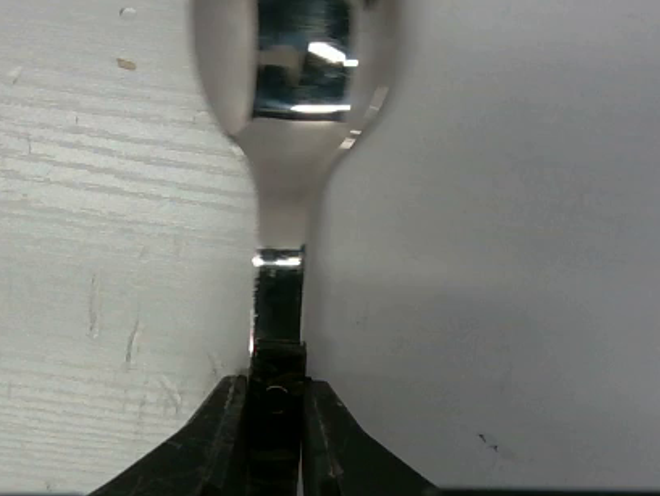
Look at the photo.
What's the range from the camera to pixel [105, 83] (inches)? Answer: 5 inches
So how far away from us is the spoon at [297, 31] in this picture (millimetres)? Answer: 130 millimetres
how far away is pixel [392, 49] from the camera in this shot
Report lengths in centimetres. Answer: 14 centimetres
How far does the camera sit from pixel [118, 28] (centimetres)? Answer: 14 centimetres
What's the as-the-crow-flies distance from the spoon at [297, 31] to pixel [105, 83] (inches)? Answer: 2 inches
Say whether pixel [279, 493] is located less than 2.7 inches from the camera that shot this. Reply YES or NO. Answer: NO
